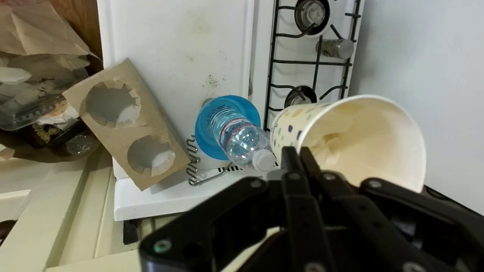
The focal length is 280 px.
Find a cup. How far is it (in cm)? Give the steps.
Pixel: (360, 134)
Edges: (270, 130), (424, 146)
Apparent size = sqrt((424 - 270)**2 + (146 - 130)**2) = 155 px
True size ~ 11.1 cm
Depth = focal length * true size / apparent size = 280 * 11.1 / 155 = 20.1 cm
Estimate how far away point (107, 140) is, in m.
0.47
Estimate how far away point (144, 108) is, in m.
0.47
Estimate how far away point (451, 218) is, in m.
0.10
